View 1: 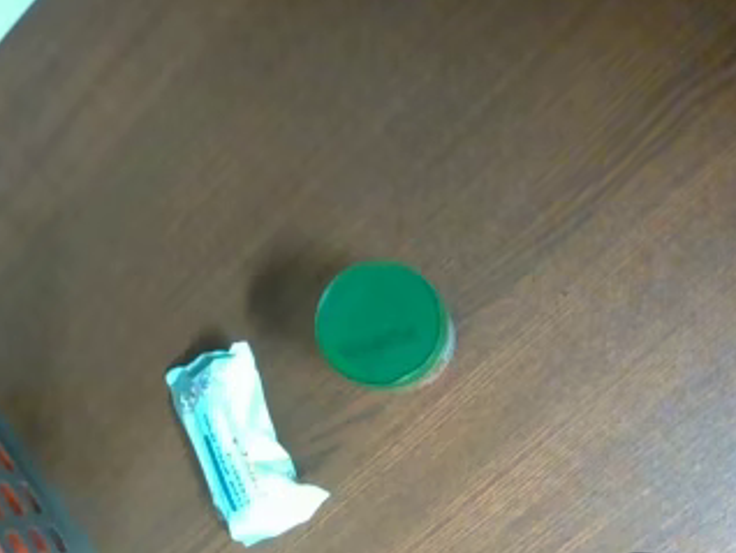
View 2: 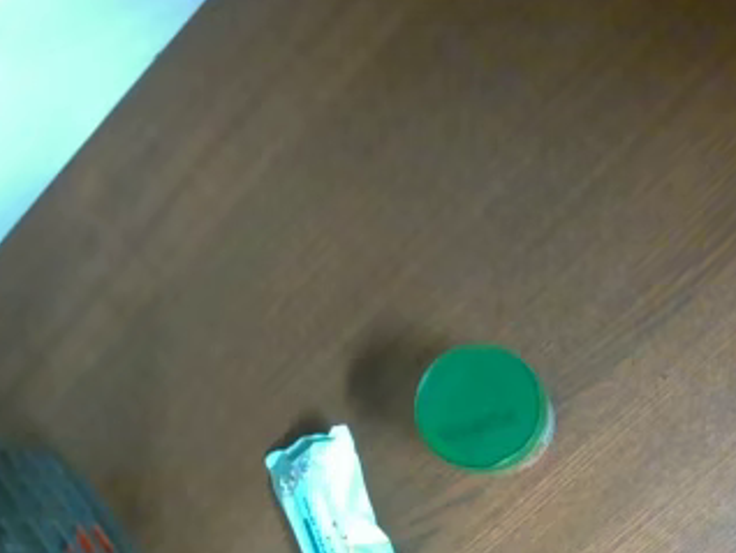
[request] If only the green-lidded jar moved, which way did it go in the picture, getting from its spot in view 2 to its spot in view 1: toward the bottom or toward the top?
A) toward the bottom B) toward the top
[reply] B
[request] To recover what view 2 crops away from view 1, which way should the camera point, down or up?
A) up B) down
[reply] B
